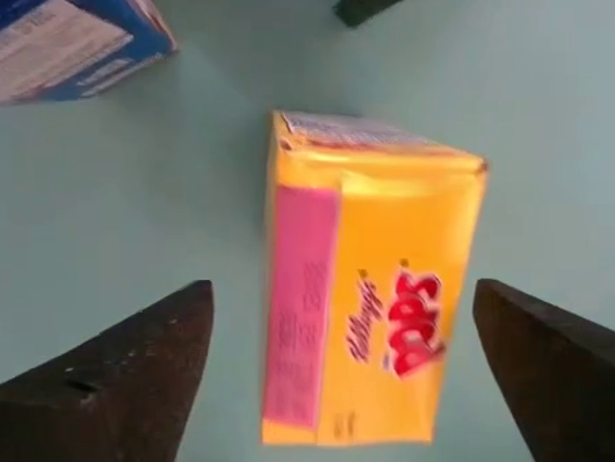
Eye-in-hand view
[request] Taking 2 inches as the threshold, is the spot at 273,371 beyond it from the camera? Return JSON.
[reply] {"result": true}
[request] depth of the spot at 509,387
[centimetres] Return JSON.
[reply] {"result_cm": 9.2}
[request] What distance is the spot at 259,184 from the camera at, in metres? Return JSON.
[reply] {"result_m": 0.205}
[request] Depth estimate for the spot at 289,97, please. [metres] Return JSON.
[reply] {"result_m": 0.195}
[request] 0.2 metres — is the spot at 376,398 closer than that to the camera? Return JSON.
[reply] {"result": true}
